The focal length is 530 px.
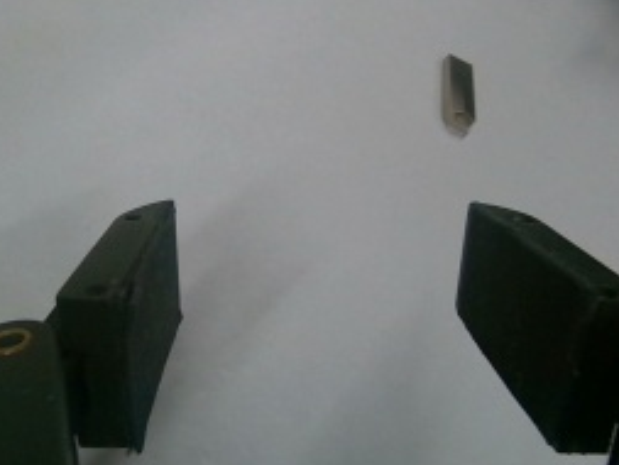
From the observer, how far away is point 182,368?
13.0cm

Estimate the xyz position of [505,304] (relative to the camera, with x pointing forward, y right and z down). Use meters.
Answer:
(0.093, 0.033, 0.012)

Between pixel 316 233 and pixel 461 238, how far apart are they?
0.057 m

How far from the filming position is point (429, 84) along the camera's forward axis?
0.723 ft

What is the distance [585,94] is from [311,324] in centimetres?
20.1

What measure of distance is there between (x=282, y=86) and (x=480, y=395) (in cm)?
11.9

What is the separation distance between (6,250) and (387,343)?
106 millimetres

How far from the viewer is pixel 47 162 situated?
0.452 ft

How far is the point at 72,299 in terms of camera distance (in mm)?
67

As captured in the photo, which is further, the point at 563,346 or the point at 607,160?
the point at 607,160

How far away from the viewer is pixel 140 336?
0.249 ft

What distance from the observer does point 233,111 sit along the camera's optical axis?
0.563ft

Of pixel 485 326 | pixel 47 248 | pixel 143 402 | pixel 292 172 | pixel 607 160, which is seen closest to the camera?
pixel 143 402

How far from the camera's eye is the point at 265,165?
16.8 cm

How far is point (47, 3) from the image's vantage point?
15.9 centimetres

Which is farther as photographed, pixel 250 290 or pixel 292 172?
pixel 292 172

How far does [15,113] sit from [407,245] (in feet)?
0.408

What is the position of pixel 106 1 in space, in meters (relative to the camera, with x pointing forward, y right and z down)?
(0.169, -0.067, -0.076)

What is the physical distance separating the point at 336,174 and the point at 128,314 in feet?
0.385

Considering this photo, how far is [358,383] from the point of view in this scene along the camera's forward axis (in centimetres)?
14.9

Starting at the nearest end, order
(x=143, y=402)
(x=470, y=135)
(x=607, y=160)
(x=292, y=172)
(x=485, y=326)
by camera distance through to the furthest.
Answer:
1. (x=143, y=402)
2. (x=485, y=326)
3. (x=292, y=172)
4. (x=470, y=135)
5. (x=607, y=160)

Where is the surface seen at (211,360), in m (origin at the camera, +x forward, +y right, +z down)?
(0.133, -0.025, 0.033)

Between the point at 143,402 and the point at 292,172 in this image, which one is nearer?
the point at 143,402
